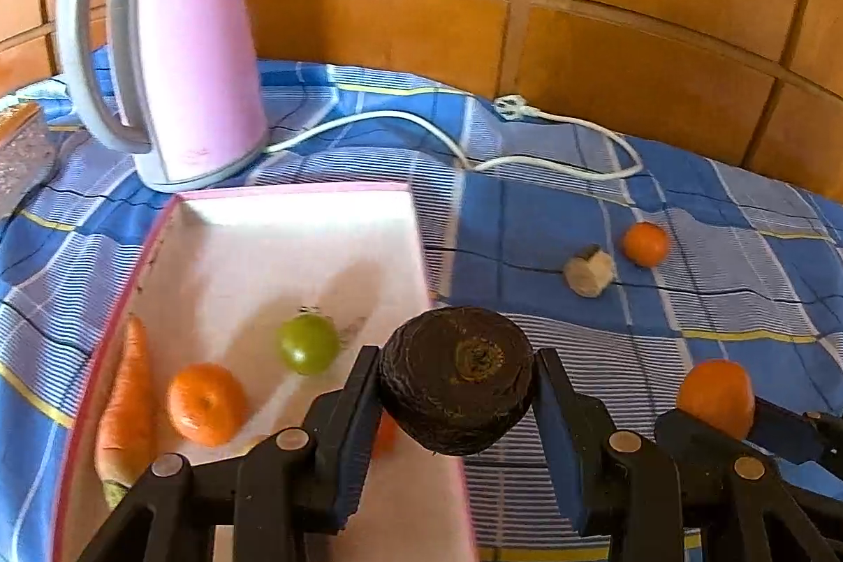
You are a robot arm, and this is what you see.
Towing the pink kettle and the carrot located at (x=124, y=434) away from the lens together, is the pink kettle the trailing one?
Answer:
no
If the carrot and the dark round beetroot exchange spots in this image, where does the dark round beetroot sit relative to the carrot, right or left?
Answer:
left
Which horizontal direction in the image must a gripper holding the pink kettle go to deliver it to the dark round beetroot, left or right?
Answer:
right
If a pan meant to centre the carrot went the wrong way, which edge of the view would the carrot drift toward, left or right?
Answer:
left
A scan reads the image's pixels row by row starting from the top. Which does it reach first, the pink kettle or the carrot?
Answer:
the pink kettle
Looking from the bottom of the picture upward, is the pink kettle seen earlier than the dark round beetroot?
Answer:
no
